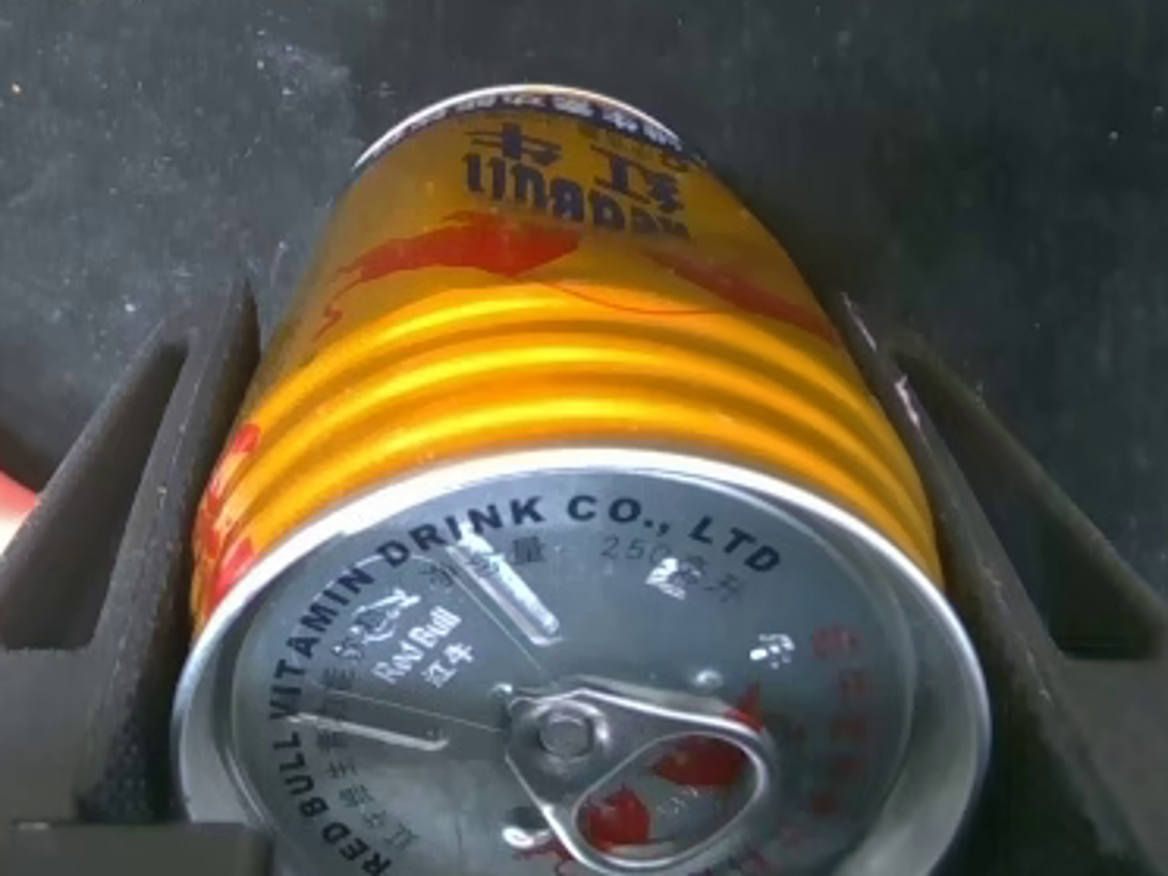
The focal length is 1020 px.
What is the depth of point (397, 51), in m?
0.129
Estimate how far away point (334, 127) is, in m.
0.134
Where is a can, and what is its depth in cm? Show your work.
Pixel: (582, 689)
Opposite edges: (202, 505), (924, 505)
Span in pixels = 924 - 202 = 722 px
Actual span ~ 6.4 cm
Depth = focal length * actual span / span in pixels = 1020 * 6.4 / 722 = 9.0 cm
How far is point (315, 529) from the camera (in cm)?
7.8
